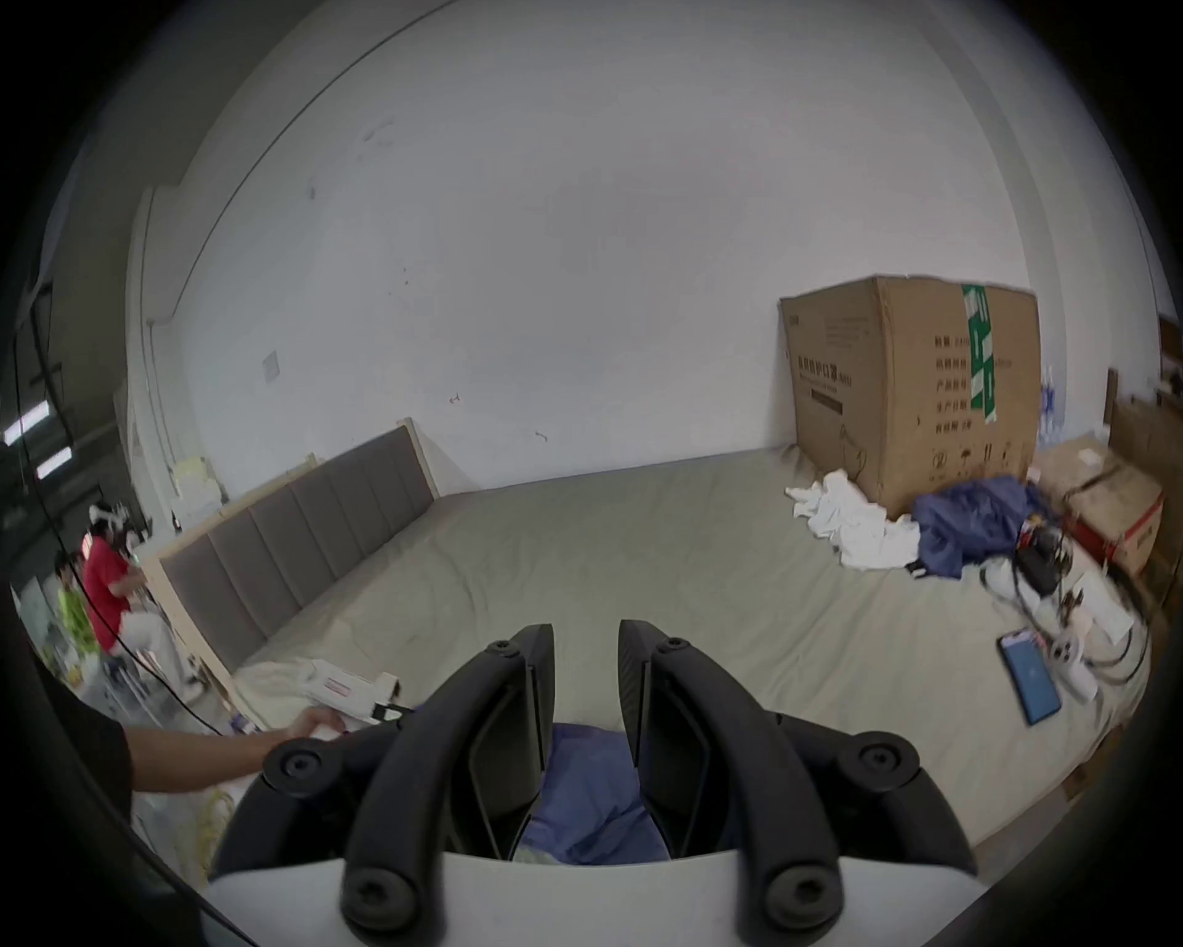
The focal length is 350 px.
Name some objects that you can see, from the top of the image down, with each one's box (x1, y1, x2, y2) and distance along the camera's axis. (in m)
1. white cloth: [786, 470, 920, 570]; 0.604 m
2. white plastic device: [298, 659, 400, 722]; 0.318 m

